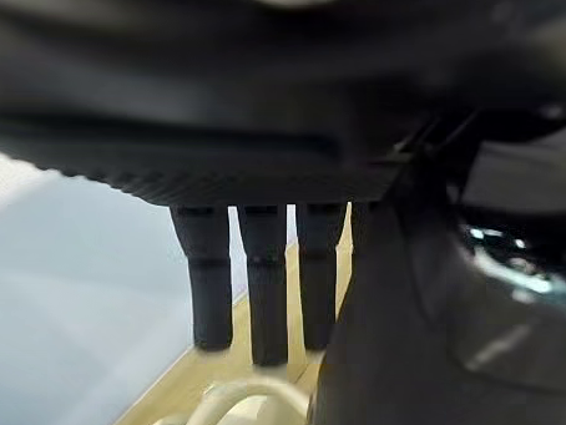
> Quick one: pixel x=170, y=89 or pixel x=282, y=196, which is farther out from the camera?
Pixel x=282, y=196
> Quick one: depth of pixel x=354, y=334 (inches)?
About 2.7 inches
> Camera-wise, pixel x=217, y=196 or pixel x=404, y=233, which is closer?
Pixel x=404, y=233
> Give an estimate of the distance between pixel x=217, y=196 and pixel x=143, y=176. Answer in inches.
About 0.7 inches
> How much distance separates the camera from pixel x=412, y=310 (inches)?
About 2.3 inches
